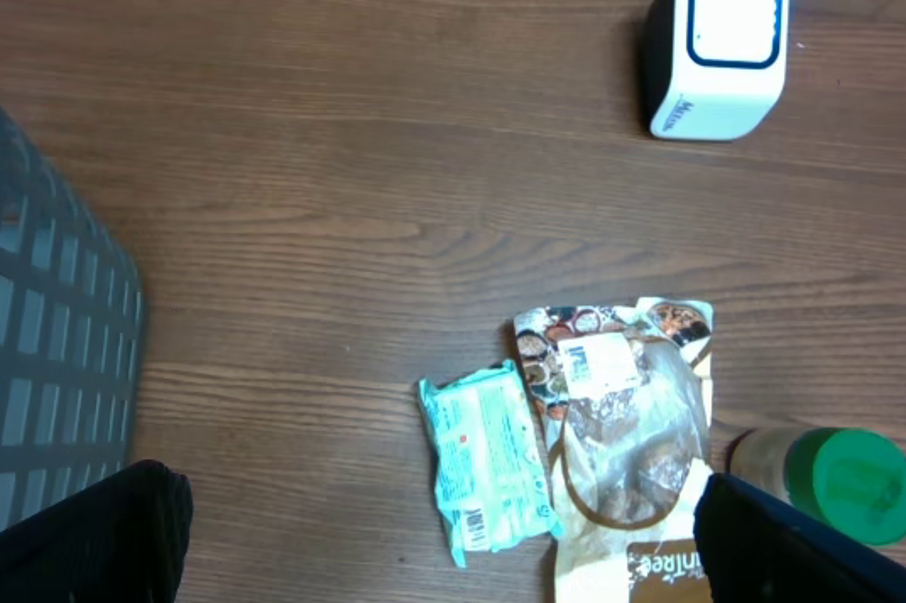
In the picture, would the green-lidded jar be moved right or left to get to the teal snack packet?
left
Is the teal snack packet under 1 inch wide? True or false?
false
